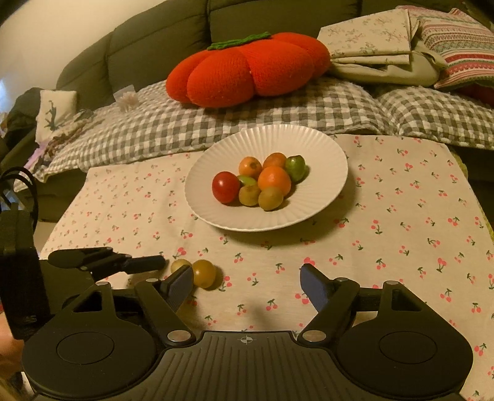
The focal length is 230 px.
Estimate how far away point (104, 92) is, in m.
0.907
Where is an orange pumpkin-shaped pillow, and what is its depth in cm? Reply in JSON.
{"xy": [265, 64], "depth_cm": 33.1}
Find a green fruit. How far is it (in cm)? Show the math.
Position in the image: (271, 196)
Opposite edges: (261, 207), (279, 189)
Span in pixels = sqrt((279 - 261)^2 + (207 - 189)^2) = 25 px
Actual span: about 2.9 cm
Distance from the camera = focal length * actual span / span in pixels = 230 * 2.9 / 25 = 26.7 cm
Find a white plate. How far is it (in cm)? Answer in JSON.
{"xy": [324, 158], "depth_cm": 28.9}
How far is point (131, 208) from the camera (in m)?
0.366
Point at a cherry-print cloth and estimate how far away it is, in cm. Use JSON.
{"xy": [405, 219], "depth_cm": 22.8}
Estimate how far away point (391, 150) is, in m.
0.296
